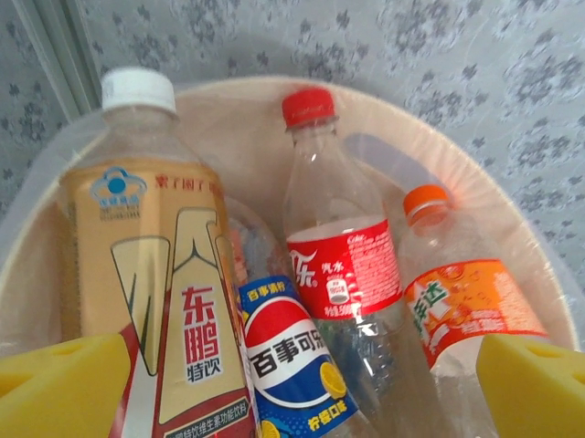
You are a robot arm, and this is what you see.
Query: In Hebrew reading order, which of the orange-label bottle @ (x=463, y=300) or the red label @ (x=345, y=273) would be read last? Return JSON.
Result: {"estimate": "the red label"}
Query: To help someone find the red label @ (x=345, y=273), should I tell them to look left of the orange-label bottle @ (x=463, y=300) in the image? Return JSON.
Result: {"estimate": "yes"}
